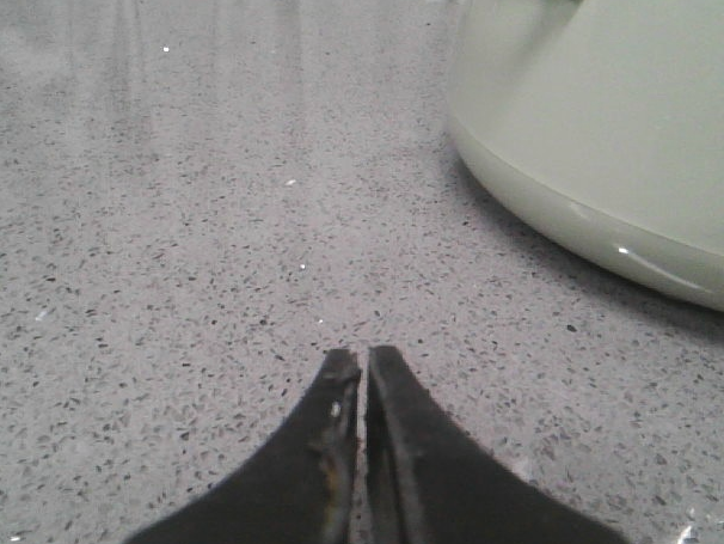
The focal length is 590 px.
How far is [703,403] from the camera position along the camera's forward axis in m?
0.185

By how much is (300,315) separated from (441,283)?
0.056 m

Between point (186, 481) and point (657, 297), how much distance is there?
0.178m

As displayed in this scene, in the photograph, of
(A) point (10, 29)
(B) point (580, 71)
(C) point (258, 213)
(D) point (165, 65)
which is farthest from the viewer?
(A) point (10, 29)

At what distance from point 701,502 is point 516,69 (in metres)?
0.139

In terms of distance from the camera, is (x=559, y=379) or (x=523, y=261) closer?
(x=559, y=379)

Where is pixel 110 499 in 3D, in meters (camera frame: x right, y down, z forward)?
(-0.060, 0.054, 0.145)

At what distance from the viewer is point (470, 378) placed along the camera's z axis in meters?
0.185

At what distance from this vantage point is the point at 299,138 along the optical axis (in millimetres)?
314

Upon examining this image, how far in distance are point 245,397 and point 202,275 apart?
6.0 centimetres

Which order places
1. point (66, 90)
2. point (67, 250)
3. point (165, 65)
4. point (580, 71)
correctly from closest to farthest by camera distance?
point (580, 71)
point (67, 250)
point (66, 90)
point (165, 65)

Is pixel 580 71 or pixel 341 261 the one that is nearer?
pixel 580 71

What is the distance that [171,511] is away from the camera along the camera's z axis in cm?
14.4

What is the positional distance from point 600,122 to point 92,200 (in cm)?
19.8

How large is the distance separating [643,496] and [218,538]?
14.1cm

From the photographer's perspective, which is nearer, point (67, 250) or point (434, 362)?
point (434, 362)

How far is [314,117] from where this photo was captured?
0.338 m

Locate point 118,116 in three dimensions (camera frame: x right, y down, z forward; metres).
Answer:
(-0.131, -0.084, 0.316)

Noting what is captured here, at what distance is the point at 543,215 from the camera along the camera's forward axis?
20.0 cm

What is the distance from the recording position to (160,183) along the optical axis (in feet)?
0.863

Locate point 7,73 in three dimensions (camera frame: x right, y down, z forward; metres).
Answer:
(-0.213, -0.120, 0.354)

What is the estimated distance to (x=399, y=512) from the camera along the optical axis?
0.254ft

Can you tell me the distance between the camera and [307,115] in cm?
34.1
